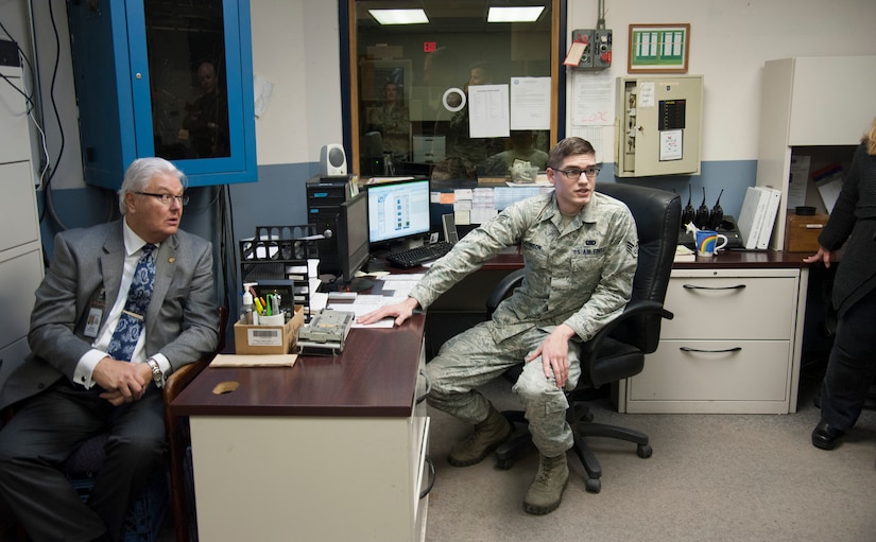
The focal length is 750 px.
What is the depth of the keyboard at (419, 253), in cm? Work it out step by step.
Edge pixels: (387, 261), (453, 246)
True size ≈ 29.6 cm
Size in pixels = √((453 − 387)² + (261 − 246)²) = 68 px
Depth = focal length × true size ÷ size in pixels = 750 × 29.6 ÷ 68 = 326.5 cm
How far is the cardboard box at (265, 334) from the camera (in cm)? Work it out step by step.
Edge pixels: (233, 325), (303, 325)
True size ≈ 19.2 cm
Size in pixels = 303 − 233 = 70 px
Depth = focal length × true size ÷ size in pixels = 750 × 19.2 ÷ 70 = 205.7 cm
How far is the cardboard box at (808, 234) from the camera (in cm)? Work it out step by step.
Edge pixels: (785, 221), (827, 221)
True size ≈ 18.6 cm
Size in pixels = 827 − 785 = 42 px
Depth = focal length × true size ÷ size in pixels = 750 × 18.6 ÷ 42 = 332.1 cm
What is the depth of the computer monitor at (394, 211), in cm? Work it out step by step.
Edge pixels: (398, 181), (398, 239)
True size ≈ 27.0 cm
Size in pixels = 239 − 181 = 58 px
Depth = focal length × true size ÷ size in pixels = 750 × 27.0 ÷ 58 = 349.1 cm
